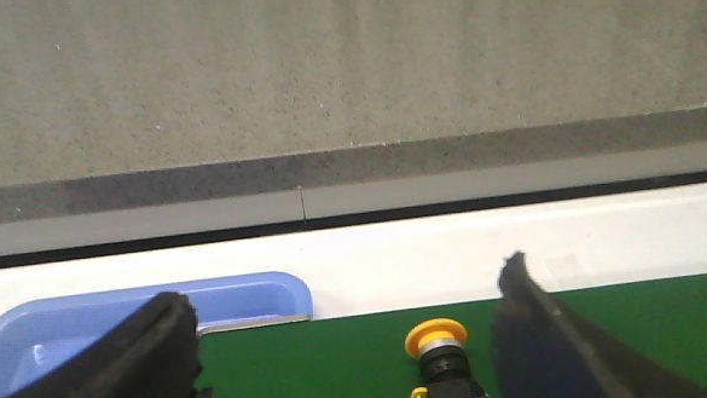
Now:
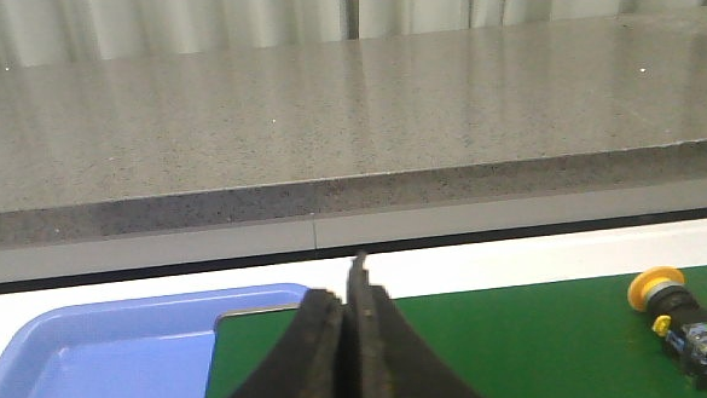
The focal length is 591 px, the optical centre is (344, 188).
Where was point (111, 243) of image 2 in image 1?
[80, 220]
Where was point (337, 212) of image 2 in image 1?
[327, 184]
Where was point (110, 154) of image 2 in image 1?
[71, 110]
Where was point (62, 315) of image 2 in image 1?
[31, 312]
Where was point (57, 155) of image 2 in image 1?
[12, 111]
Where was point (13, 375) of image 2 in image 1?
out of view
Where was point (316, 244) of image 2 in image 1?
[305, 215]
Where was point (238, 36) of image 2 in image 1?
out of view
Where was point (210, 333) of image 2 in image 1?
hidden
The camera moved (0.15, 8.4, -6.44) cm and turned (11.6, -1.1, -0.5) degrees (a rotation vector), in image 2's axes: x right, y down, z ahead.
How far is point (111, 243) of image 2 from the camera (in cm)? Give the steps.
Match in image 1: (80, 220)
Lens distortion: small
Without the rotation = (80, 220) rotated by (-11.6, 1.1, 0.5) degrees = (85, 340)
Parallax in y = 340 - 243 = 97 px
Pixels from centre = 340 - 188 = 152 px
Depth = (focal length * move down - pixels from centre * move ahead) / parallax = (591 * 8.4 - 152 * (-6.44)) / 97 = (4964.4 - (-978.88)) / 97 = 5943.28 / 97 = 61.3 cm
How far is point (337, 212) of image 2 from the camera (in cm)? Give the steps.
Match in image 1: (327, 184)
Lens distortion: small
Without the rotation = (327, 184) rotated by (-11.6, 1.1, 0.5) degrees = (338, 305)
Parallax in y = 305 - 212 = 93 px
Pixels from centre = 305 - 188 = 117 px
Depth = (focal length * move down - pixels from centre * move ahead) / parallax = (591 * 8.4 - 117 * (-6.44)) / 93 = (4964.4 - (-753.48)) / 93 = 5717.88 / 93 = 61.5 cm
